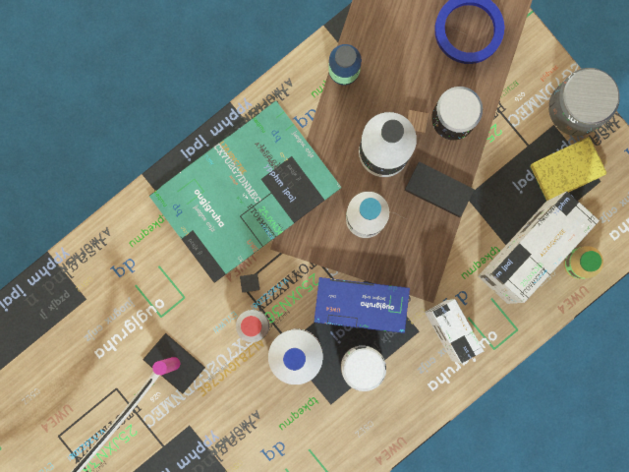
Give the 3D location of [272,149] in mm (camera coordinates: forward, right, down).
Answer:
(2610, -62, -128)

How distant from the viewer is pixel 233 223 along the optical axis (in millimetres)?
2605

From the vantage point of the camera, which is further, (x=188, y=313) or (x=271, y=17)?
(x=271, y=17)

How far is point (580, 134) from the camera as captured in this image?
259.5 cm

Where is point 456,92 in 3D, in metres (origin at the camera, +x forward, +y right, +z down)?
(2.508, 0.204, -0.205)

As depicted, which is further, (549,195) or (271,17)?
(271,17)

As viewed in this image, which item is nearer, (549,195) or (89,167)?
(549,195)

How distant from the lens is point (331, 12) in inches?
130.03

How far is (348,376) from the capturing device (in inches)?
97.85

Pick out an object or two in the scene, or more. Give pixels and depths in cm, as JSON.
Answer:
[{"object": "cube", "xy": [418, 121], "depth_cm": 260.0}, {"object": "box", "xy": [362, 305], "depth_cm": 254.2}]

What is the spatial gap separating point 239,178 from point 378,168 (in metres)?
0.232

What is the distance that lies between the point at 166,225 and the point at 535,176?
1.830 ft

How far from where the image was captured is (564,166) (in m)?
2.589

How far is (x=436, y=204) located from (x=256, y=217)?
270 mm

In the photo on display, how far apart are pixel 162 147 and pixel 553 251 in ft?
3.598

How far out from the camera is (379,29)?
2.636 metres

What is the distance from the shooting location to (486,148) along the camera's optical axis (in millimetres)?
2627

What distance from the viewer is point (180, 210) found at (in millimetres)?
2606
